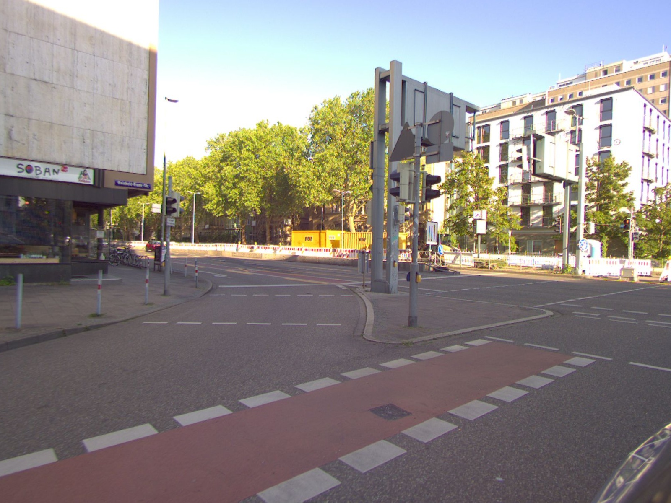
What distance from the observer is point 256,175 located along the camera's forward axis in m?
64.0

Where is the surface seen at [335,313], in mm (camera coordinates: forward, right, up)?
(9503, -13, -1351)

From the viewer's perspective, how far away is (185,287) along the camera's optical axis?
13.6 m

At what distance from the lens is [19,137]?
37.6ft

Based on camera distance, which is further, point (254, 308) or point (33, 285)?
point (33, 285)

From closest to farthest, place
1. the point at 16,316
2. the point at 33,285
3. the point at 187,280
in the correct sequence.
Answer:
the point at 16,316, the point at 33,285, the point at 187,280

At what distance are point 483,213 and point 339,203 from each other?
29.7 metres

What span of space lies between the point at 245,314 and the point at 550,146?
59.3 ft

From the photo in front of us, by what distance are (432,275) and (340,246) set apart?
746 inches

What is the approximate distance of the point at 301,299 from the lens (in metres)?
11.7

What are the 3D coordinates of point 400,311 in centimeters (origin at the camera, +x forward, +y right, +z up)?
(972, 148, -133)

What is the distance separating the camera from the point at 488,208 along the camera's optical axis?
1805 inches

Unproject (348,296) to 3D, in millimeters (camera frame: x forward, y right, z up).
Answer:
(12668, 369, -1297)

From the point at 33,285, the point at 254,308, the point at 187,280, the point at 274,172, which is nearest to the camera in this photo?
the point at 254,308

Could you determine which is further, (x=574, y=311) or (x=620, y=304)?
(x=620, y=304)

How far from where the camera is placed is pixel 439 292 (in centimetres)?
1395

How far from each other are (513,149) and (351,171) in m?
20.8

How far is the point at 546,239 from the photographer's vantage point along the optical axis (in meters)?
51.5

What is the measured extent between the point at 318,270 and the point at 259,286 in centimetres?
886

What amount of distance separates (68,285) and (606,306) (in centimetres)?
1496

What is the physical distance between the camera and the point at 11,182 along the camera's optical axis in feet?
37.3

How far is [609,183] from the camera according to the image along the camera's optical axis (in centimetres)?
4142
